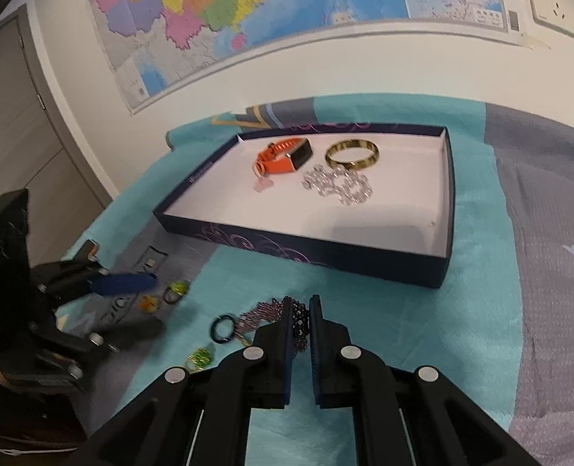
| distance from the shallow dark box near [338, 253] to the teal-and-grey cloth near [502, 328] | 11.8 centimeters |
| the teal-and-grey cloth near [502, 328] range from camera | 9.9 centimeters |
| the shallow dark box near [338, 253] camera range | 15.6 centimeters |
